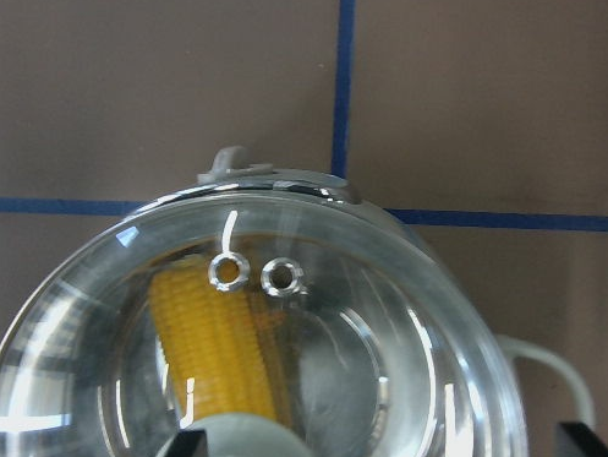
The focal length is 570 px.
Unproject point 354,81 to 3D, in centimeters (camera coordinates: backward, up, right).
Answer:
(-35.4, 9.2, 3.2)

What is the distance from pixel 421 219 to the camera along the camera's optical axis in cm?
35.8

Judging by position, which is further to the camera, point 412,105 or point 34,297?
point 412,105

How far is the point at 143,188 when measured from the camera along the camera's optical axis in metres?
0.371

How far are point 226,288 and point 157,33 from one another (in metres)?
0.181

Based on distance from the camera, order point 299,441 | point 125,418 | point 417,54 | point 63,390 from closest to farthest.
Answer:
point 299,441 → point 63,390 → point 125,418 → point 417,54

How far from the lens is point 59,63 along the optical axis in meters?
0.368

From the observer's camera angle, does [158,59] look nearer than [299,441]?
No

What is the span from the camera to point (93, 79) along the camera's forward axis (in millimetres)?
367

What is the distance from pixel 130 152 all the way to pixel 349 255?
0.625 feet

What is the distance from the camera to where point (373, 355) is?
1.074ft

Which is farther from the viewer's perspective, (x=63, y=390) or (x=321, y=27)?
(x=321, y=27)

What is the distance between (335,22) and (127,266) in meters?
0.203

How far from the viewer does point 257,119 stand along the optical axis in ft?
1.183

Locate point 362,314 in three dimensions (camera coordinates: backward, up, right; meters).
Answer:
(-0.320, -0.049, 0.033)

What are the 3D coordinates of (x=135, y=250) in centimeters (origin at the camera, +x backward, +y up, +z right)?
(-24.0, -0.9, -7.0)

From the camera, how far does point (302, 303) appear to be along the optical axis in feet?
1.065

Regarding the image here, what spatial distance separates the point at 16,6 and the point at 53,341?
235 mm

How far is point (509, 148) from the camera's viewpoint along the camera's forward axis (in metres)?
0.349

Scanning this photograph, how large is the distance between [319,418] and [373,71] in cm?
21.4

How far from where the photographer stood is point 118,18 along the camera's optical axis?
1.190 ft

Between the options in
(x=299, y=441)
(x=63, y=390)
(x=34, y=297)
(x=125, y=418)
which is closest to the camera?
(x=299, y=441)

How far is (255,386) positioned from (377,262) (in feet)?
0.315
